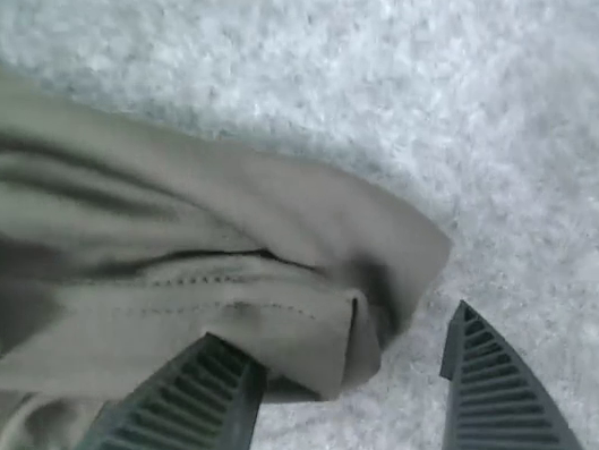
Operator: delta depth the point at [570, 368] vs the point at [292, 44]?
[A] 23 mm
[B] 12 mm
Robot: [A]
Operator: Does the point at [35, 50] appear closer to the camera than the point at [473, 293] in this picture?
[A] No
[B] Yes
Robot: [B]
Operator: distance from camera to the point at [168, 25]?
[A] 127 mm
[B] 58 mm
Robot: [A]
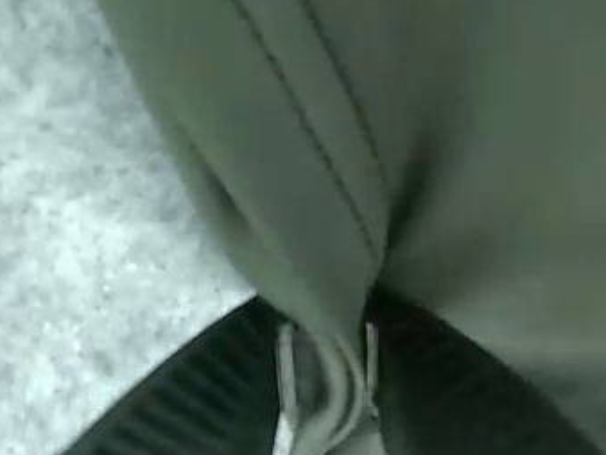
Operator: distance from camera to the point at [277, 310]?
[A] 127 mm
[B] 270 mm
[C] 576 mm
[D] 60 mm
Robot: [A]
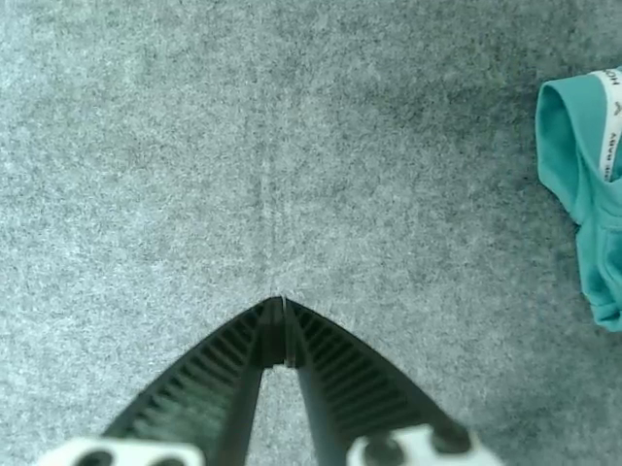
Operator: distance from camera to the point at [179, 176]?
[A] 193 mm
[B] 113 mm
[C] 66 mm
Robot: [A]
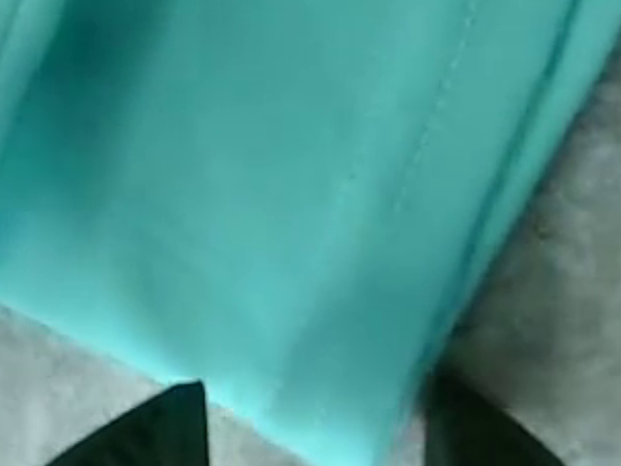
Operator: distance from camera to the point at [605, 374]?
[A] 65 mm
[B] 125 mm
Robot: [B]
